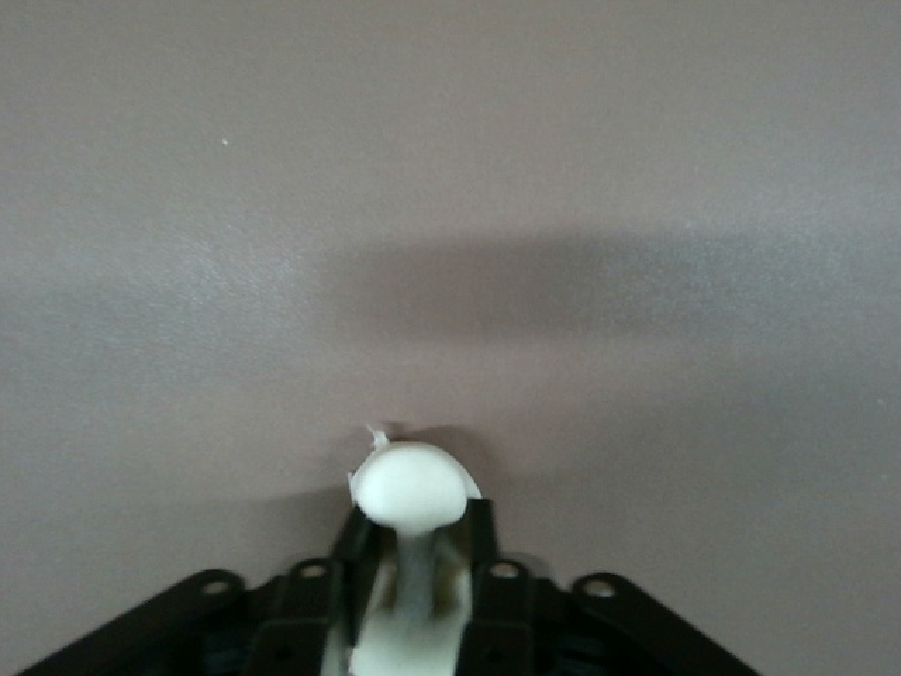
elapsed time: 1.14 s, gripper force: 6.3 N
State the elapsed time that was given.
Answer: The elapsed time is 1.14 s.
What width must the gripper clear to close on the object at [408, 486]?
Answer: 29 mm
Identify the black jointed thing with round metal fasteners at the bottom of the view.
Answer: It is a robotic gripper.
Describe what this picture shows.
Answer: A black gripper holds a smooth white object with a rounded end over a plain greyish-brown surface with soft shadows.
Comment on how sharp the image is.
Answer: Slightly blurry and grainy.
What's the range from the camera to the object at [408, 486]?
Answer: 146 mm
